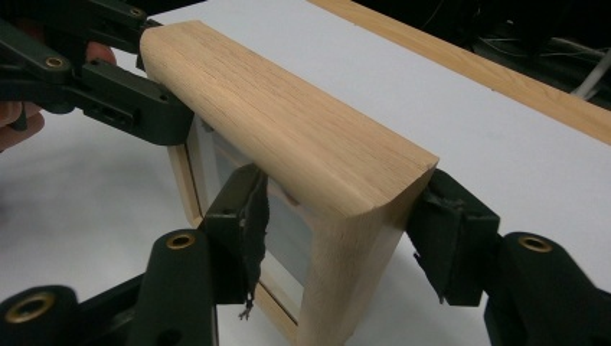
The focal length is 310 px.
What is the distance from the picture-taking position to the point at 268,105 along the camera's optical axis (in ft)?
0.278

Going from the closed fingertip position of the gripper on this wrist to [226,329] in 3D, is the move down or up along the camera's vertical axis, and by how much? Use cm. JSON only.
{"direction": "down", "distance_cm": 8.0}

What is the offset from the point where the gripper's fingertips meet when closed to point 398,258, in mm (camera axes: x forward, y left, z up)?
(88, -51, -49)

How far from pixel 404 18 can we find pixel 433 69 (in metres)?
1.174

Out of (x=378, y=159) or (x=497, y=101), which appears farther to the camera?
(x=497, y=101)

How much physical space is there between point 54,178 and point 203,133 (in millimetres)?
198

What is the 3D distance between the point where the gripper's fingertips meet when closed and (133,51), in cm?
12.4

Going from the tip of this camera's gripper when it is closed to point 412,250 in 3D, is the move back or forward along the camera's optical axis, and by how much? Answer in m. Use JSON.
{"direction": "forward", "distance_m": 0.093}

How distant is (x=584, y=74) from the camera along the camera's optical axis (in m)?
1.472

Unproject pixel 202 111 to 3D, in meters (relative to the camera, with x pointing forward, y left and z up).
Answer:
(0.091, 0.030, 0.018)

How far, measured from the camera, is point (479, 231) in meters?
0.069

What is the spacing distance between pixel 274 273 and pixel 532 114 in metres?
0.308

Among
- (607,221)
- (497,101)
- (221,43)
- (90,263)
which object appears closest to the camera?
(221,43)

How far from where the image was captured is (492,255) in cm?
7.0

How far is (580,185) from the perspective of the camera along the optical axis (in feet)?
0.796

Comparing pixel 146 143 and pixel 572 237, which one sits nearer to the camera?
pixel 572 237

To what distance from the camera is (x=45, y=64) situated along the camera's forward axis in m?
0.108

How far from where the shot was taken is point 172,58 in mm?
110

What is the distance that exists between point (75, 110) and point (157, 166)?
4.88 inches

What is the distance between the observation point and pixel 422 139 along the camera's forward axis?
0.904 feet

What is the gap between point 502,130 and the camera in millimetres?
284

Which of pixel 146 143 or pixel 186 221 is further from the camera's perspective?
pixel 146 143

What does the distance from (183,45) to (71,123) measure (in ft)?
0.810

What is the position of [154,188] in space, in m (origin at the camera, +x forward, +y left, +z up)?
(0.236, 0.114, -0.012)

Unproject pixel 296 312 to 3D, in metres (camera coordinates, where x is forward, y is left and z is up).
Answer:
(0.126, 0.004, -0.056)

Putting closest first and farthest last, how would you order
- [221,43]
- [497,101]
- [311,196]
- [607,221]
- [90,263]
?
[311,196] → [221,43] → [90,263] → [607,221] → [497,101]

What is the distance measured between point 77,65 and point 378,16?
446 millimetres
